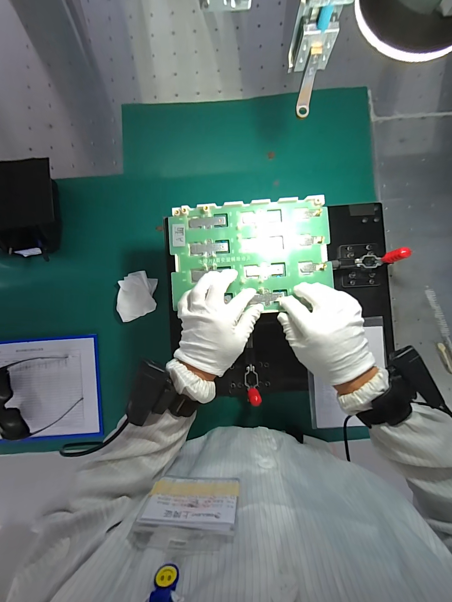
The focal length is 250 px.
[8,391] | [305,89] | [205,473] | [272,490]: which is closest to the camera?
[272,490]

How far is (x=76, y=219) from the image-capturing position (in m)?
0.554

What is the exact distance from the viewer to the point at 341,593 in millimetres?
177

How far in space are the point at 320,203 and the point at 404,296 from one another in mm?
320

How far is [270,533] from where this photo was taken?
0.224 meters

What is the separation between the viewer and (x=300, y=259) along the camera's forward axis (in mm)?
401

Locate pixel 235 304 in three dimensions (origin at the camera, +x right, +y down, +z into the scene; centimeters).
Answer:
(1.4, 0.5, 35.7)

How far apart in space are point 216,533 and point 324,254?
36.8 centimetres

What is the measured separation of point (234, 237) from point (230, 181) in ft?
0.863

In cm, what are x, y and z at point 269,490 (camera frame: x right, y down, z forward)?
(4.8, 20.7, 27.5)

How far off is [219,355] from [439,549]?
27.3cm

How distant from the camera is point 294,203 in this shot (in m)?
0.402

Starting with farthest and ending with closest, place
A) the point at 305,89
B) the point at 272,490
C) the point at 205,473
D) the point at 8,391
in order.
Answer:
the point at 8,391, the point at 305,89, the point at 205,473, the point at 272,490

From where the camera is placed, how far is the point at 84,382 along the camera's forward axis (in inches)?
21.75

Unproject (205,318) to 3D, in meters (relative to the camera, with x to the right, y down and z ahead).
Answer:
(-0.026, 0.023, 0.337)

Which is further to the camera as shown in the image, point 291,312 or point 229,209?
point 229,209

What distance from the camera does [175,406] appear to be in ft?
1.032

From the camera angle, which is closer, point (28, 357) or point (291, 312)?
point (291, 312)

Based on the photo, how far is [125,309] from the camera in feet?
1.791

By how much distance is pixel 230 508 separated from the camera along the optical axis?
24.8 cm

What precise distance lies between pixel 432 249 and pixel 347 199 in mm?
212

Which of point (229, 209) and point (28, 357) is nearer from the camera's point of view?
point (229, 209)

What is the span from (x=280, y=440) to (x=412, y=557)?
0.198 m
